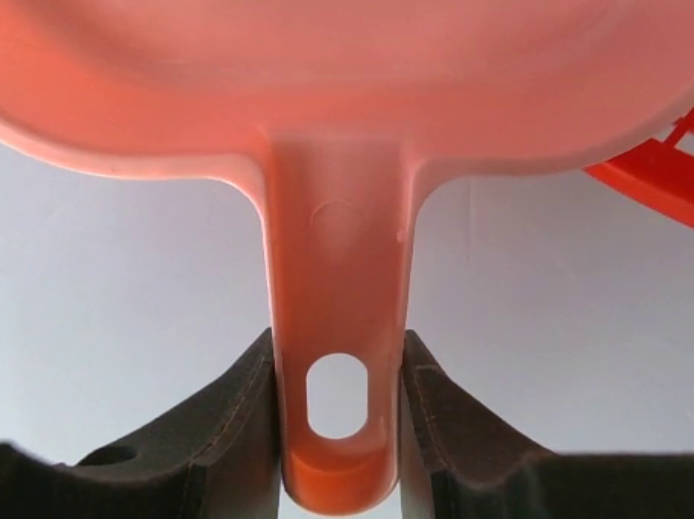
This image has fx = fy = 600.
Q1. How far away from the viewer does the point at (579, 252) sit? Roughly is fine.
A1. 21 centimeters.

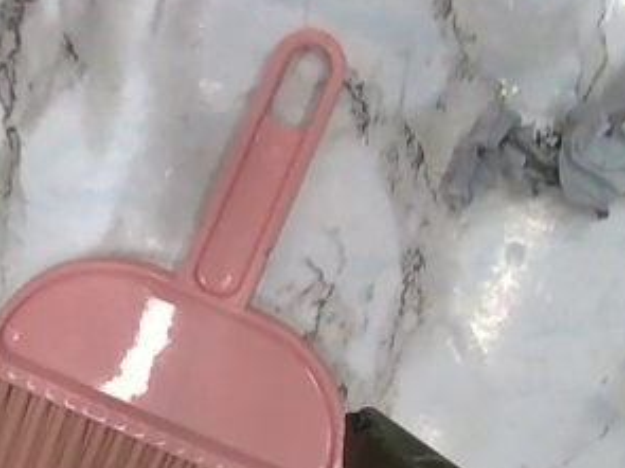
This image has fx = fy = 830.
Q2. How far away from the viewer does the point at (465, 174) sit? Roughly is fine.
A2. 24 centimeters.

